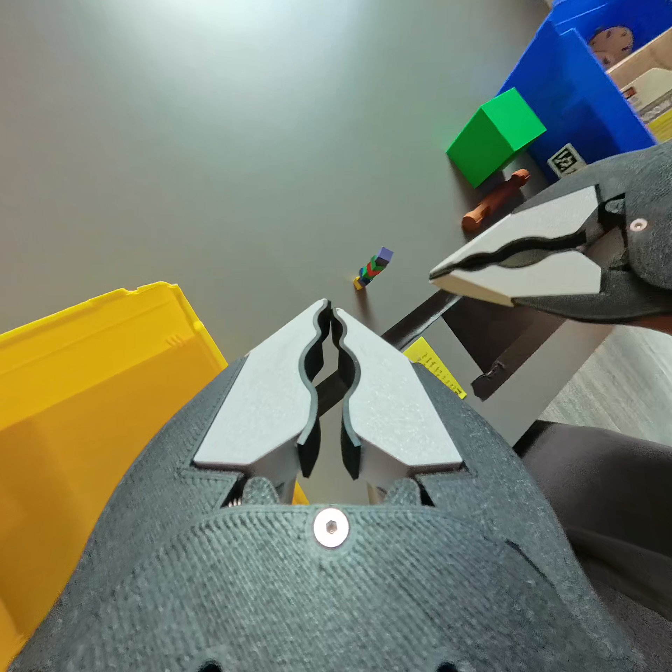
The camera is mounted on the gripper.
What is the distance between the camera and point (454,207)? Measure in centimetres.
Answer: roughly 34.2 cm
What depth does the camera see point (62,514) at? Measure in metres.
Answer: roughly 0.201 m
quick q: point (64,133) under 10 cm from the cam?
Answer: no
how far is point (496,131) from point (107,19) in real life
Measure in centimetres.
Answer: roughly 40.7 cm
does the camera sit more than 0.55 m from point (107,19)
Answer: no
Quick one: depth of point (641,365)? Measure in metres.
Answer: roughly 1.395 m
